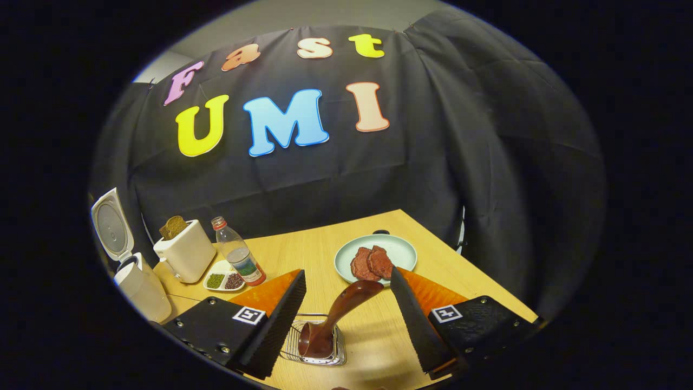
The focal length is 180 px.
Prompt: What's the distance to the bottle at pixel (238, 257) from the camera position?
Response: 293 millimeters

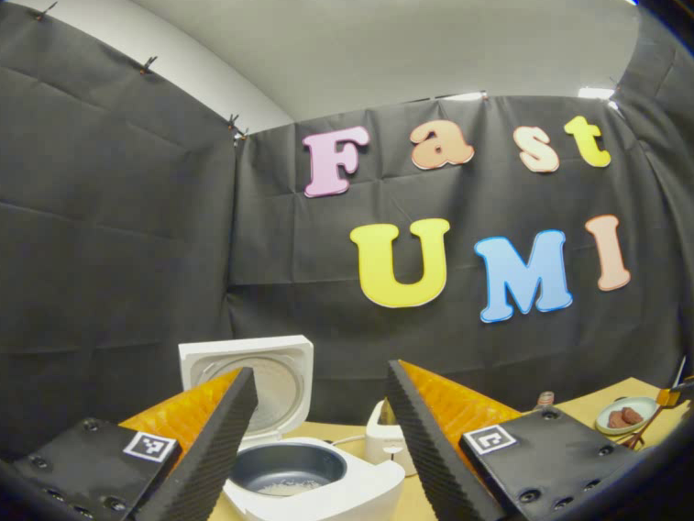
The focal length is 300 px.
Prompt: What's the distance to the toaster at pixel (375, 442) from the camera position?
Response: 541 millimeters

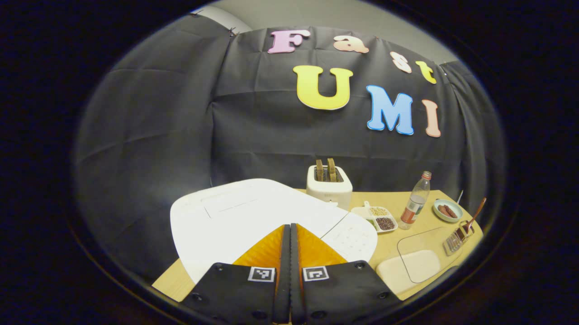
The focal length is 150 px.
Prompt: What's the distance to the surface at (338, 93) from the camera position?
Response: 679 millimeters

